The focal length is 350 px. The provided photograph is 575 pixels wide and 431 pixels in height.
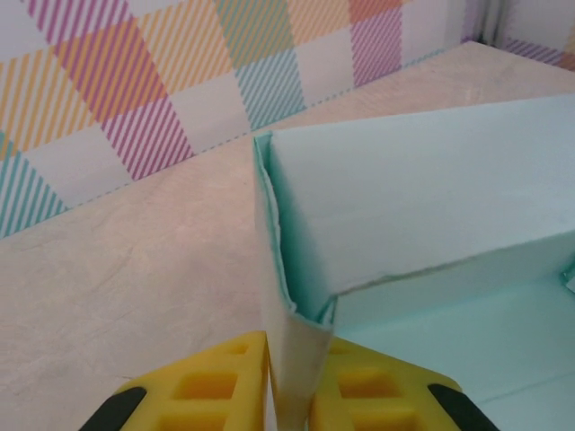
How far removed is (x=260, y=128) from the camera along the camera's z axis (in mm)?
505

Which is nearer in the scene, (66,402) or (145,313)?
(66,402)

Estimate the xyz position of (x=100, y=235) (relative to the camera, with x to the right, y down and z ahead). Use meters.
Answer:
(-0.201, 0.021, 0.387)

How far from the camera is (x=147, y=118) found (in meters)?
0.429

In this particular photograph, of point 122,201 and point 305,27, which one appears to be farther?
point 305,27

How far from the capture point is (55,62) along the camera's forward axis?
14.09 inches

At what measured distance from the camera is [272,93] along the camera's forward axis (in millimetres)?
483

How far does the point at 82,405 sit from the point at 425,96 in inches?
19.42

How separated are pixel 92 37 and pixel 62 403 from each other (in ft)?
1.118

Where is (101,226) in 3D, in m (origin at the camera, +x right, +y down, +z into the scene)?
(-0.205, 0.011, 0.398)

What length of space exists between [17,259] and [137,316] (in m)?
0.192

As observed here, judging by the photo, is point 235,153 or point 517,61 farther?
point 517,61

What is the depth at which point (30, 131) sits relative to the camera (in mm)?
382

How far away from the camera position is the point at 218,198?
15.49 inches

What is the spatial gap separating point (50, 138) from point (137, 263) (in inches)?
7.30

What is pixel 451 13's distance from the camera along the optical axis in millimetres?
539

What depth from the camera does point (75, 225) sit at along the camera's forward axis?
40.9 cm

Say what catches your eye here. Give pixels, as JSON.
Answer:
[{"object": "box", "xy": [422, 197]}]
